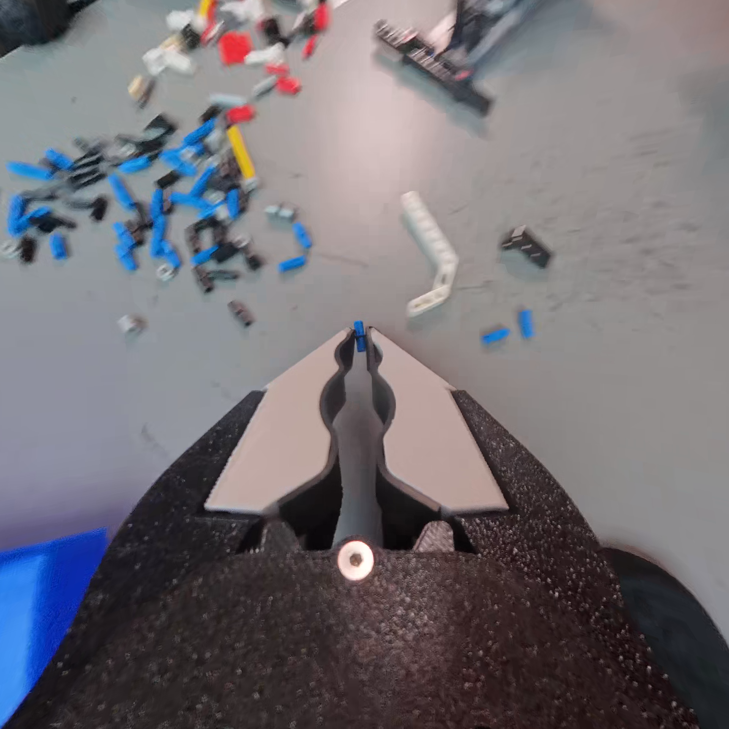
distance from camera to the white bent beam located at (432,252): 7.4 in
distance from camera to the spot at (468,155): 8.2 in
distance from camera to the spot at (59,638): 3.9 in
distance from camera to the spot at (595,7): 9.7 in
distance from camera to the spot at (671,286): 7.6 in
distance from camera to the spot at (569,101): 8.8 in
